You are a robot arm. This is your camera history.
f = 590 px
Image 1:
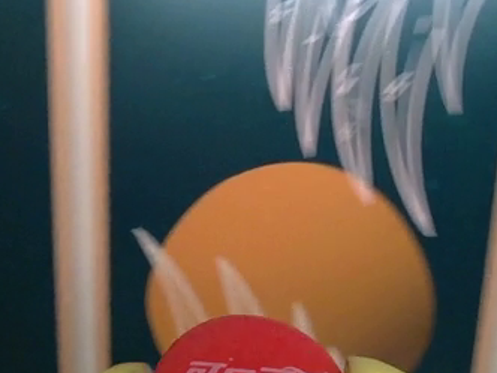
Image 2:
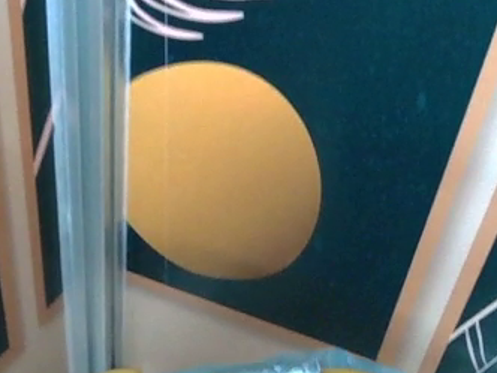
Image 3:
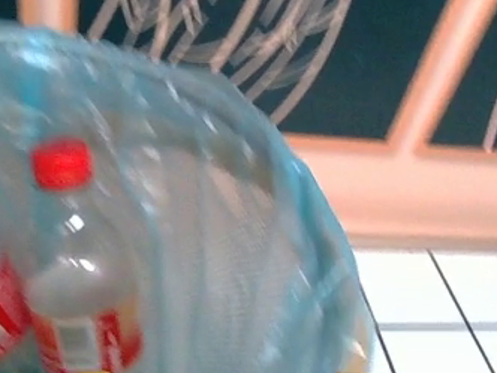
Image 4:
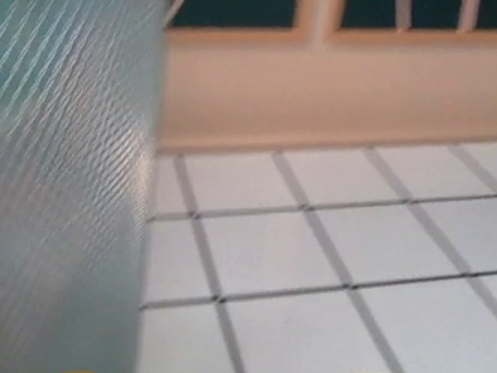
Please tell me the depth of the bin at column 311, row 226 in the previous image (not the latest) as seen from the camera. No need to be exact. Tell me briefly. Roughly 21 cm from the viewpoint.
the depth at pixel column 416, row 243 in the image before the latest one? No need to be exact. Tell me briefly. 67 cm from the camera.
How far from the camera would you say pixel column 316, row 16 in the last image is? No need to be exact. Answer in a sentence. I'd say 58 cm.
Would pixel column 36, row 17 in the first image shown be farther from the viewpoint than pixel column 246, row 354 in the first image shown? Yes
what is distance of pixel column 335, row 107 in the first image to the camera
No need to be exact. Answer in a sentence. Pixel column 335, row 107 in the first image sits about 45 cm away.
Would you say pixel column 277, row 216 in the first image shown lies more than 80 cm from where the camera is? No
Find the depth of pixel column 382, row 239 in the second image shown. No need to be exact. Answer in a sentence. Pixel column 382, row 239 in the second image shown sits about 41 cm away.
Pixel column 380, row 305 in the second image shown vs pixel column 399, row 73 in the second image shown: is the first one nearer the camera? No
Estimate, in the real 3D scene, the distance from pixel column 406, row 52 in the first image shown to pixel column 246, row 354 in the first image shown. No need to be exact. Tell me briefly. About 40 cm, straight-line.
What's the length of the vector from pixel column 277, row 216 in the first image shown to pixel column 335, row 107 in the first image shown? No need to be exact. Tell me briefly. About 10 cm.
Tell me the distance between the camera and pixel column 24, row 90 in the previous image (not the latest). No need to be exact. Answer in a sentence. Pixel column 24, row 90 in the previous image (not the latest) sits about 29 cm away.
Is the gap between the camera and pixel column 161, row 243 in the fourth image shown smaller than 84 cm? Yes
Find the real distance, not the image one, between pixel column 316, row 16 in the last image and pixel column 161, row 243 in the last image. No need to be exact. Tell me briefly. 27 cm or so.
